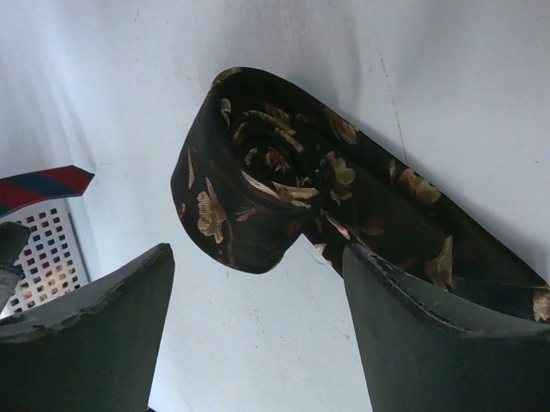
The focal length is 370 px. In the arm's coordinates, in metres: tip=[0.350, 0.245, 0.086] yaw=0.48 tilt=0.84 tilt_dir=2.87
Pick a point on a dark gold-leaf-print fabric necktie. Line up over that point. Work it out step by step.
Dark gold-leaf-print fabric necktie: at (261, 202)
Going straight down, the gripper lands at: (295, 229)
Error right in the picture ≈ -0.005 m
Error up in the picture ≈ 0.017 m
Picture right, in the arm's axes = (cos(yaw), sin(yaw)) = (cos(0.48), sin(0.48)) = (0.887, 0.462)
Picture up, in the arm's axes = (-sin(yaw), cos(yaw)) = (-0.462, 0.887)
Move = error right × picture right + error up × picture up = -0.005 × (0.887, 0.462) + 0.017 × (-0.462, 0.887) = (-0.012, 0.013) m
Target = tip + move = (0.350, 0.245) + (-0.012, 0.013) = (0.338, 0.258) m
Length of the move = √((-0.012)² + 0.013²) = 0.018 m
Lined up to begin with (within 0.02 m)? 0.018 < 0.02, so yes
